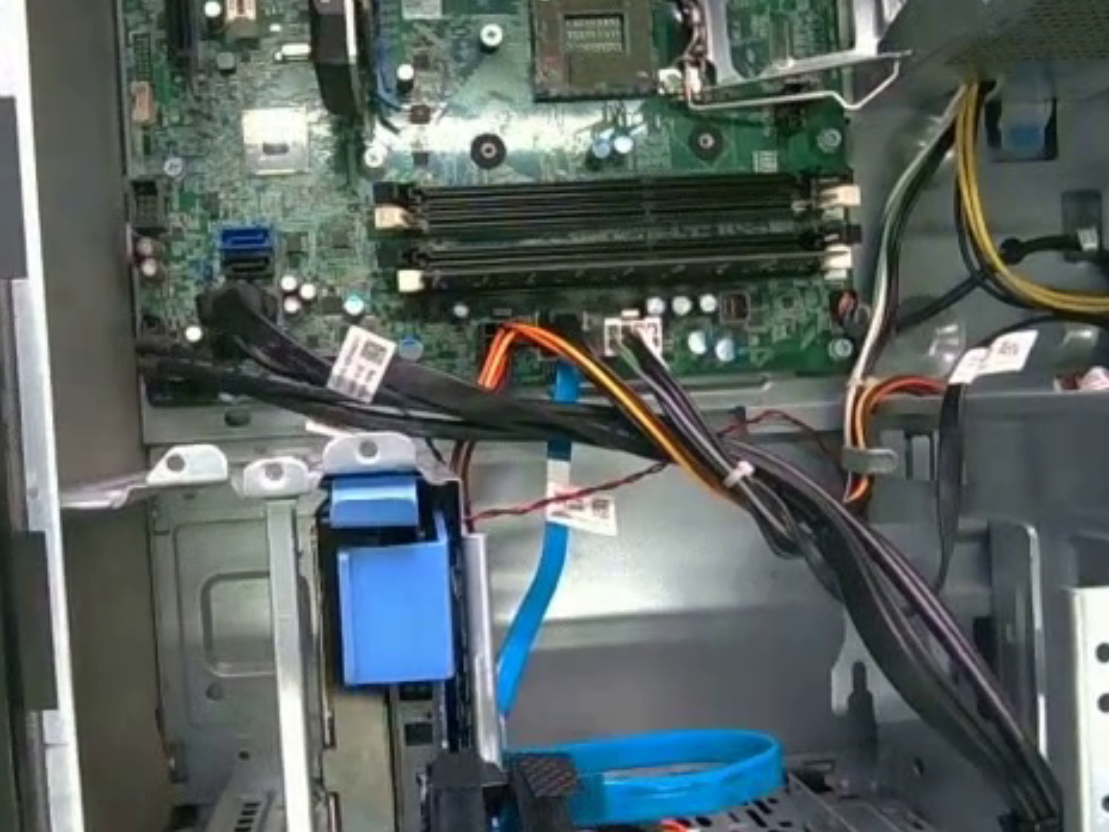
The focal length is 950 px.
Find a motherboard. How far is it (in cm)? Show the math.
Location: (412, 118)
Edges: (125, 114), (844, 114)
Apparent size = 844 - 125 = 719 px
Physical size ≈ 24.3 cm
Distance = focal length · physical size / apparent size = 950 · 24.3 / 719 = 32.1 cm
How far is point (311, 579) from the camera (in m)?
0.185
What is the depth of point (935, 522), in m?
0.267
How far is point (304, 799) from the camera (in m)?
0.183
